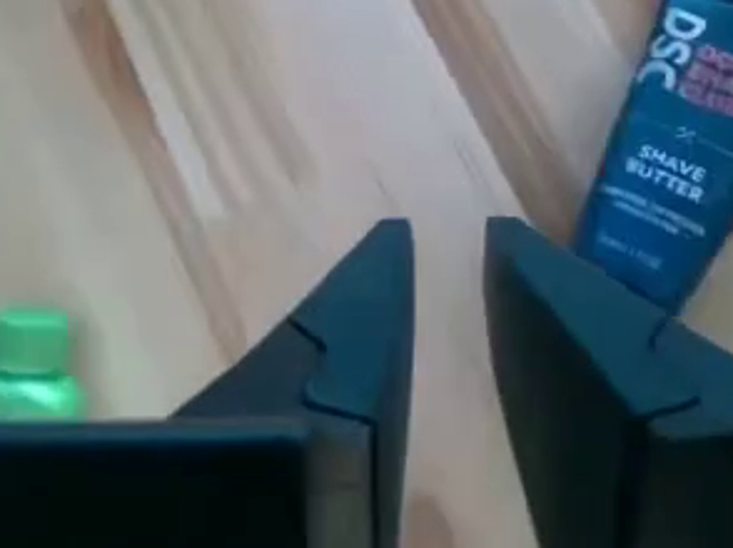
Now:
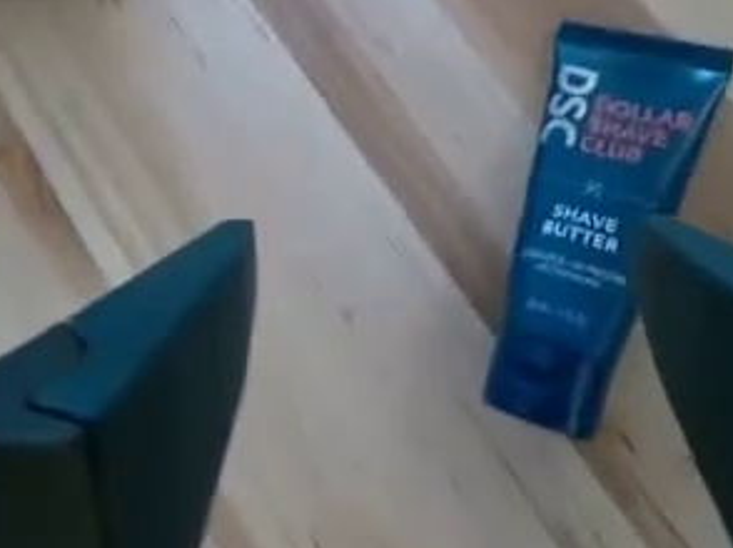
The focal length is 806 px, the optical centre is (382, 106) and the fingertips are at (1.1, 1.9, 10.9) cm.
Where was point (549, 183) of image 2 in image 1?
[640, 122]
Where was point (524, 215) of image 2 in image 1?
[608, 151]
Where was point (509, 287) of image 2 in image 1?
[582, 219]
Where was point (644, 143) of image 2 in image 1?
out of view
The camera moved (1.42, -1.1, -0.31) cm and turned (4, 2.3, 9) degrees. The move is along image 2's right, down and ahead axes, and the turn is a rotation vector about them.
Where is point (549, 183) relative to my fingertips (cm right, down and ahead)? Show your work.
Same point in image 1: (640, 122)
Lens distortion: small
With the camera's turn undone = (640, 122) rotated by (-4, -2.3, -9) degrees = (609, 140)
Disparity in x = 609 − 549 = 60 px
Pixels from centre = 609 − 382 = 227 px
Depth = (focal length × move right − pixels from centre × move ahead) / disparity = (806 × 1.42 − 227 × (-0.31)) / 60 = (1144.52 − (-70.37)) / 60 = 1214.89 / 60 = 20.2 cm
Right of the camera = (x − centre x) × depth / focal length = (549 − 382) × 20.2 / 806 = 4.2 cm
Down from the camera = (y − centre y) × depth / focal length = (183 − 106) × 20.2 / 806 = 1.9 cm
From the fingertips = (right, down, depth) − fingertips = (4.2, 1.9, 20.2) − (1.1, 1.9, 10.9) = (3.1, 0.0, 9.3) cm
Is that point where the fingertips would close? no
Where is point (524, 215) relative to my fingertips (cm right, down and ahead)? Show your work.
Same point in image 1: (608, 151)
Lens distortion: small
With the camera's turn undone = (608, 151) rotated by (-4, -2.3, -9) degrees = (583, 173)
Disparity in x = 583 − 524 = 59 px
Pixels from centre = 583 − 382 = 201 px
Depth = (focal length × move right − pixels from centre × move ahead) / disparity = (806 × 1.42 − 201 × (-0.31)) / 59 = (1144.52 − (-62.31)) / 59 = 1206.83 / 59 = 20.5 cm
Right of the camera = (x − centre x) × depth / focal length = (524 − 382) × 20.5 / 806 = 3.6 cm
Down from the camera = (y − centre y) × depth / focal length = (215 − 106) × 20.5 / 806 = 2.8 cm
From the fingertips = (right, down, depth) − fingertips = (3.6, 2.8, 20.5) − (1.1, 1.9, 10.9) = (2.5, 0.9, 9.6) cm
Is that point where the fingertips would close? no
